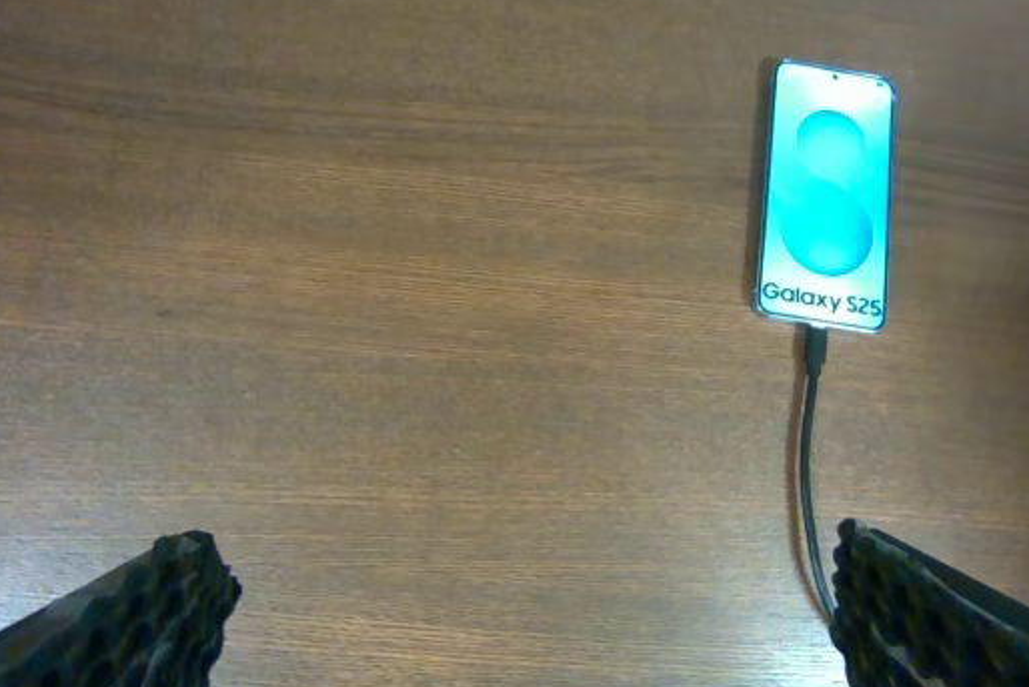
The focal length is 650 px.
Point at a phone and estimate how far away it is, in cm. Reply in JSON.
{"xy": [827, 193], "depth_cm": 34.4}
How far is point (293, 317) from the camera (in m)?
0.308
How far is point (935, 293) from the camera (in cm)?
34.9
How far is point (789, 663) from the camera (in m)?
0.307
